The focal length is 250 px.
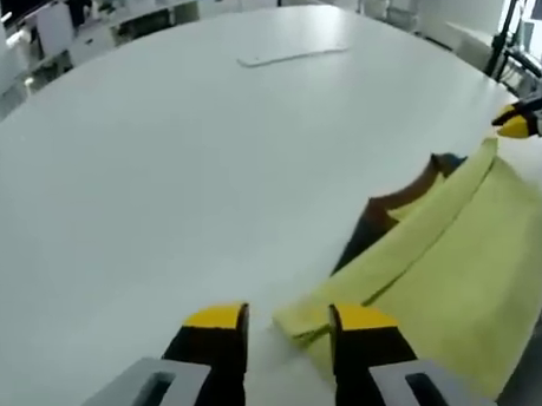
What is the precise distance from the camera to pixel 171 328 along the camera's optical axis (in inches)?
6.22

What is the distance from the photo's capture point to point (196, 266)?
189mm

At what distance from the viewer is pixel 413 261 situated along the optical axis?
17.5 cm

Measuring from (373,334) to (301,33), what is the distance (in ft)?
2.296

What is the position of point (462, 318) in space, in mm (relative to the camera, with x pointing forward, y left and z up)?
(137, -147, -91)

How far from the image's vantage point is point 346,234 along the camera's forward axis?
0.202 m

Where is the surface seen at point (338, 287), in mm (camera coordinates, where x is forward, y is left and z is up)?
(163, -46, -59)

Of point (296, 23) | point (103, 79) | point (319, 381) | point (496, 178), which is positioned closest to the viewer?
point (319, 381)

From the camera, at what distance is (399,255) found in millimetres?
176

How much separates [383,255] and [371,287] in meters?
0.028

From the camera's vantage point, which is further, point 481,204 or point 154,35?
point 154,35

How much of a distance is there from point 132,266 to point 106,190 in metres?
0.109

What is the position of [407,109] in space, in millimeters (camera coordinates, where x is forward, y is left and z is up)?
(326, -209, 145)

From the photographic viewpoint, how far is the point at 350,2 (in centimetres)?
173.7

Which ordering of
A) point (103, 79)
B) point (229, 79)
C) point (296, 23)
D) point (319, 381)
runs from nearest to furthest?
point (319, 381), point (229, 79), point (103, 79), point (296, 23)

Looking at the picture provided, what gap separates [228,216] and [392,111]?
278 mm

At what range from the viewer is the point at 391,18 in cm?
243.5

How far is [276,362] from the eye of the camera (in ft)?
0.472

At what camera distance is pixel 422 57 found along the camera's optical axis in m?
0.506

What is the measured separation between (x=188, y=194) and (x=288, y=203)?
0.317 feet

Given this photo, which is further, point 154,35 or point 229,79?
point 154,35

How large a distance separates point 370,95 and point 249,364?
0.384 metres

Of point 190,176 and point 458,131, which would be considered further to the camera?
point 458,131
